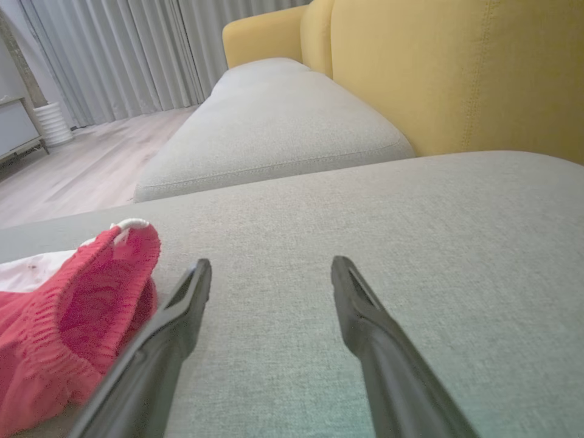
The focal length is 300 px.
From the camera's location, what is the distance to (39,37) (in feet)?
9.73

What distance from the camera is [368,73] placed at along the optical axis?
0.90 m

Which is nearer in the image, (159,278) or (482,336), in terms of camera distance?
(482,336)

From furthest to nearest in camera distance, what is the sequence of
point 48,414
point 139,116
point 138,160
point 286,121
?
point 139,116 > point 138,160 > point 286,121 > point 48,414

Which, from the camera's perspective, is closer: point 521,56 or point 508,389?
point 508,389

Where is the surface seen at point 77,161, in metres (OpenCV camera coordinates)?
(-1.595, -0.433, 2.130)

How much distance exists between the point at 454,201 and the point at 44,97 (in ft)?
12.06

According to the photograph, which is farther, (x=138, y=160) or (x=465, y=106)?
(x=138, y=160)

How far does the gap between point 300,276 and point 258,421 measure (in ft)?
0.32

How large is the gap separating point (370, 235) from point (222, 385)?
15.5 cm

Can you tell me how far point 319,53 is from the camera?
5.136 feet

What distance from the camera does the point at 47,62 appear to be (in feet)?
10.11

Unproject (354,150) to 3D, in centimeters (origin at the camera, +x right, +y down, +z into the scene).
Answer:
(10.9, -11.9, 54.9)

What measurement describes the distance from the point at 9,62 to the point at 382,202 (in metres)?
3.74

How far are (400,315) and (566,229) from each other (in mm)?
157

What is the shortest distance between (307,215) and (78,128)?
4.15m

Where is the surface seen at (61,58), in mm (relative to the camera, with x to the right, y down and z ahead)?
(-2461, -1728, 3082)

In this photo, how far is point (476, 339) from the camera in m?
0.16

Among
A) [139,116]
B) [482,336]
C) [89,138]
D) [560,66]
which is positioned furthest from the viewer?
[139,116]

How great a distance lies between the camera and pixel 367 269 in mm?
210

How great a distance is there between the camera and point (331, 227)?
258 mm

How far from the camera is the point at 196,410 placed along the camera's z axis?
0.14 metres

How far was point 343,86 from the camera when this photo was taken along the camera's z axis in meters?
1.24
